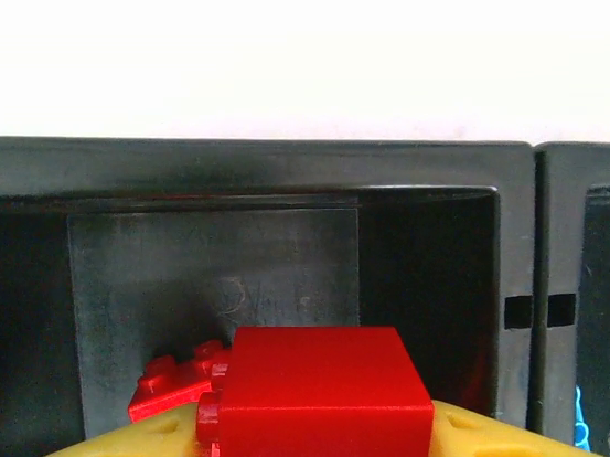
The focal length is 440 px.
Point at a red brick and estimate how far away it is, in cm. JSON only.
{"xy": [324, 425], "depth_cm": 7.6}
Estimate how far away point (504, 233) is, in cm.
8.7
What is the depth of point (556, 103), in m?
0.175
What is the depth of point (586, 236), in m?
0.182
